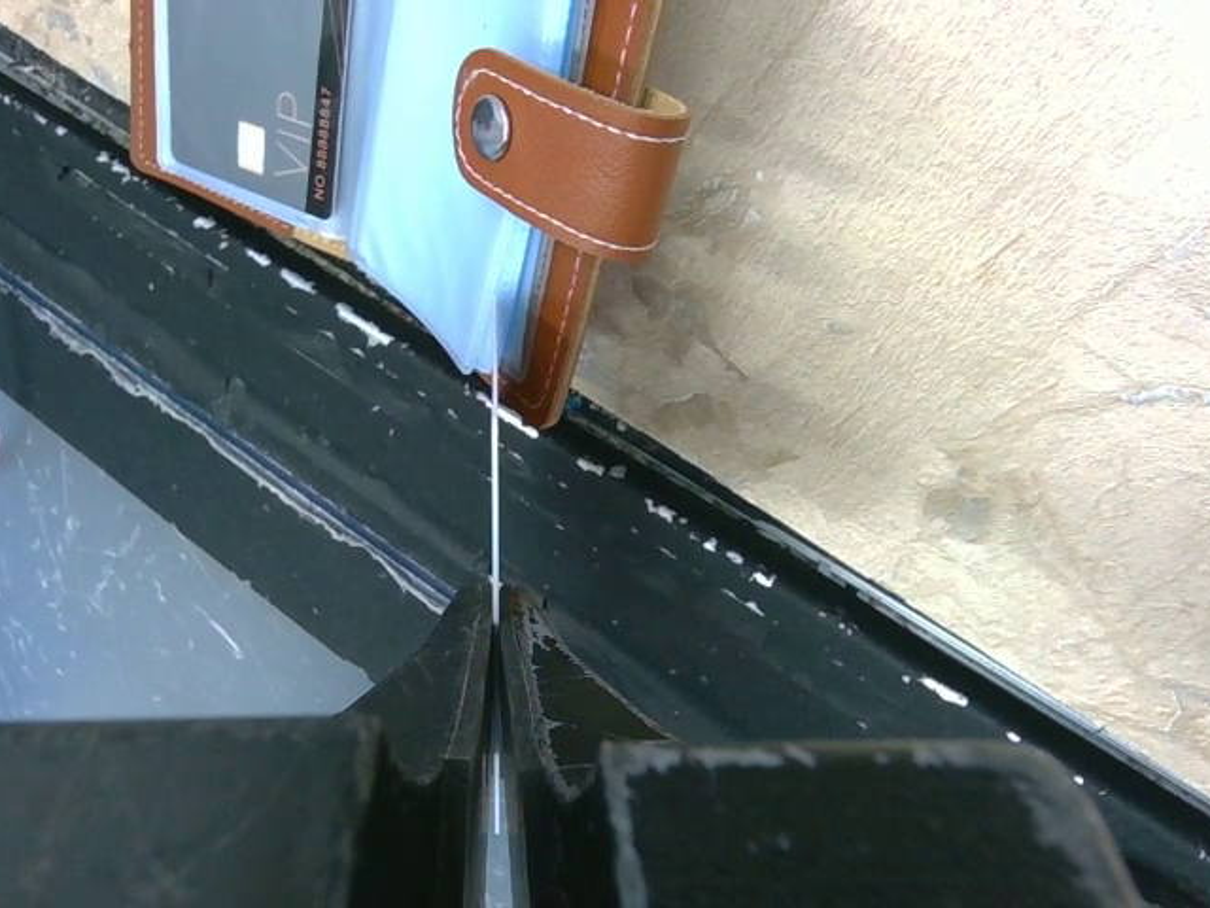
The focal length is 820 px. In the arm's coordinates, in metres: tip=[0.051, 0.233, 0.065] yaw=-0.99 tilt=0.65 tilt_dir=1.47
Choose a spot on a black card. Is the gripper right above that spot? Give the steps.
Black card: at (256, 52)
Going straight down, the gripper lands at: (622, 493)
Error right in the image ≈ -0.089 m
Error up in the image ≈ 0.094 m
Image right, in the arm's axes = (cos(yaw), sin(yaw)) = (cos(-0.99), sin(-0.99)) = (0.549, -0.836)
Image up, in the arm's axes = (-sin(yaw), cos(yaw)) = (0.836, 0.549)
Move = error right × image right + error up × image up = -0.089 × (0.549, -0.836) + 0.094 × (0.836, 0.549) = (0.030, 0.126) m
New position = tip + move = (0.051, 0.233) + (0.030, 0.126) = (0.081, 0.359) m
Distance to move = √(0.030² + 0.126²) = 0.130 m
Lined up (within 0.02 m)? 0.130 ≥ 0.02, so no
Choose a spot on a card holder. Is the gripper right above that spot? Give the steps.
Card holder: at (568, 184)
Going straight down, the gripper lands at: (622, 493)
Error right in the image ≈ 0.009 m (measured in the arm's xy plane; from this camera angle, the point appears left of the landing spot)
Error up in the image ≈ 0.073 m
Image right, in the arm's axes = (cos(yaw), sin(yaw)) = (cos(-0.99), sin(-0.99)) = (0.549, -0.836)
Image up, in the arm's axes = (-sin(yaw), cos(yaw)) = (0.836, 0.549)
Move = error right × image right + error up × image up = 0.009 × (0.549, -0.836) + 0.073 × (0.836, 0.549) = (0.066, 0.033) m
New position = tip + move = (0.051, 0.233) + (0.066, 0.033) = (0.117, 0.266) m
Distance to move = √(0.066² + 0.033²) = 0.074 m
Lined up (within 0.02 m)? 0.074 ≥ 0.02, so no
